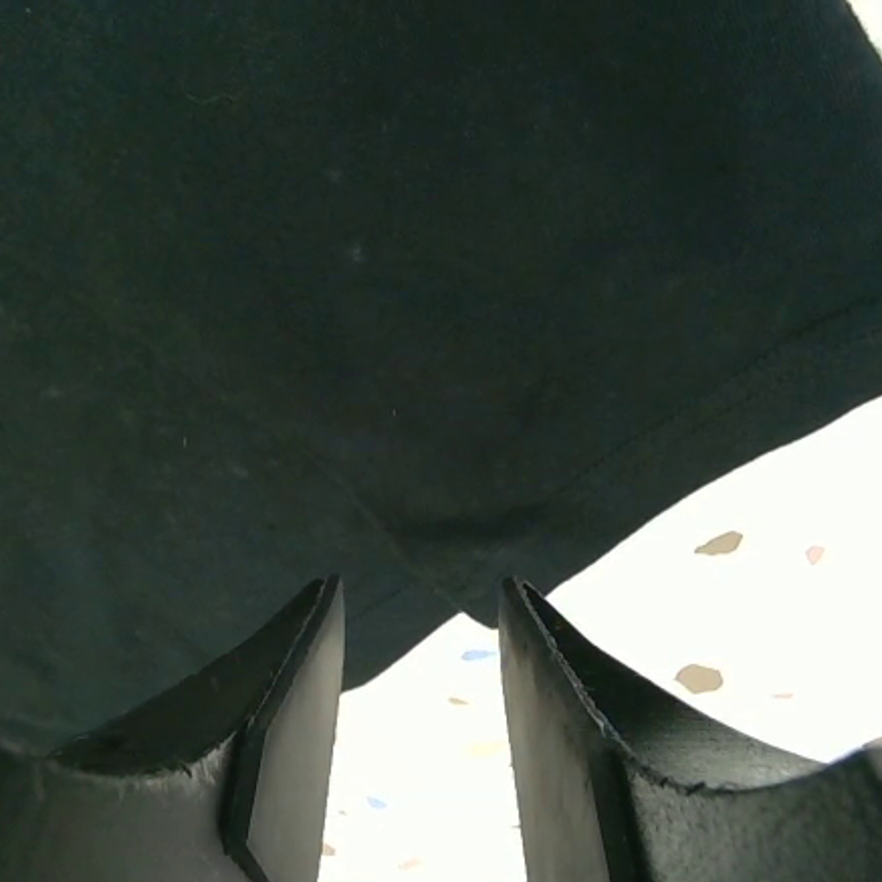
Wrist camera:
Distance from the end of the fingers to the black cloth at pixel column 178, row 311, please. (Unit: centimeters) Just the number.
7.2

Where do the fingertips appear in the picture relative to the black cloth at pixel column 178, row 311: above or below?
below

